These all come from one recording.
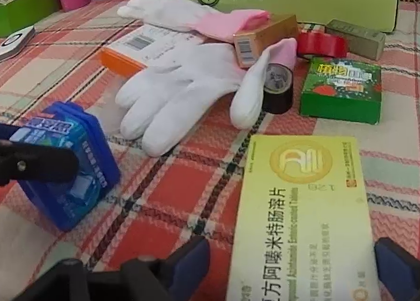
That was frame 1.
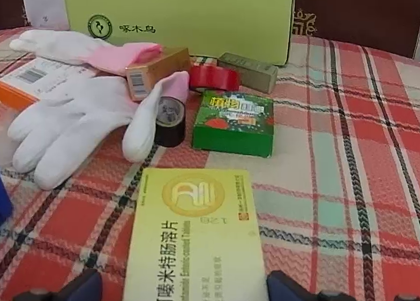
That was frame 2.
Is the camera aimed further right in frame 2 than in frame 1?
yes
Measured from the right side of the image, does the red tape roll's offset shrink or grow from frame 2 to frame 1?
shrink
